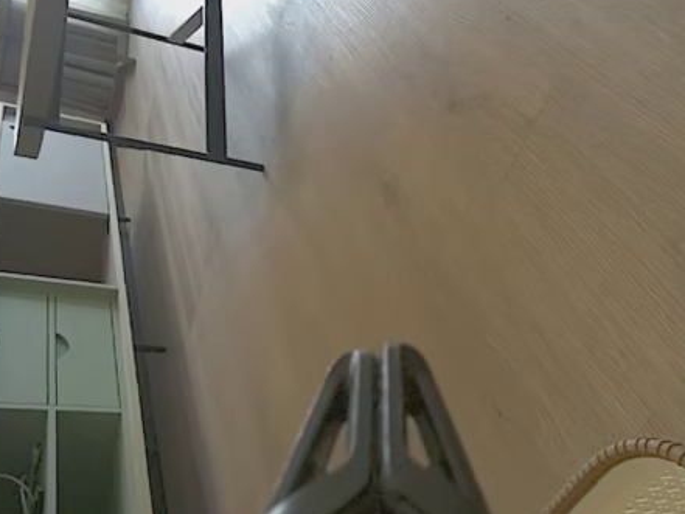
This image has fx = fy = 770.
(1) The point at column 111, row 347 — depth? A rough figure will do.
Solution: Around 1.86 meters
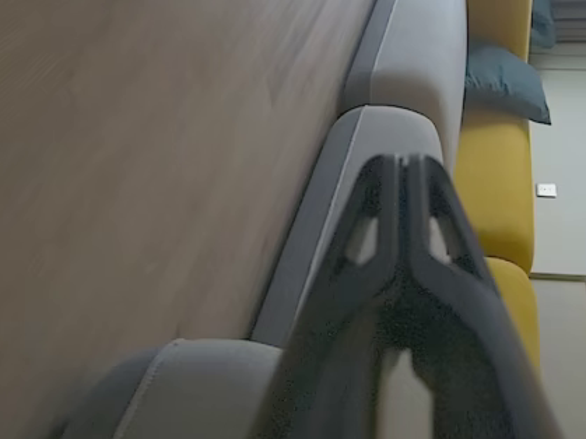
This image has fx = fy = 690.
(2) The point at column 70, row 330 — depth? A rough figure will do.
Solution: Around 0.92 meters
